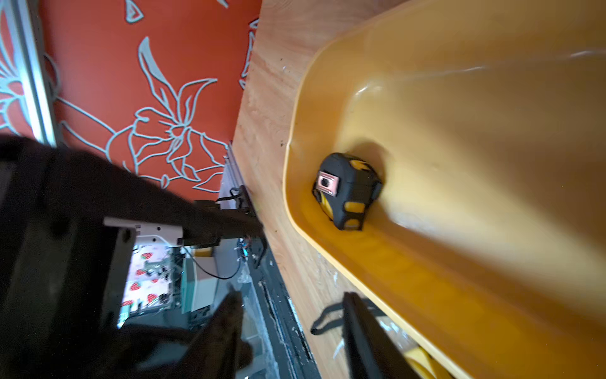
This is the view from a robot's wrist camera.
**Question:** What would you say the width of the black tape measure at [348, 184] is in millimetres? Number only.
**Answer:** 61

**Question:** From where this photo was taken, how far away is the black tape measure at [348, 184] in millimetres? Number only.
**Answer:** 190

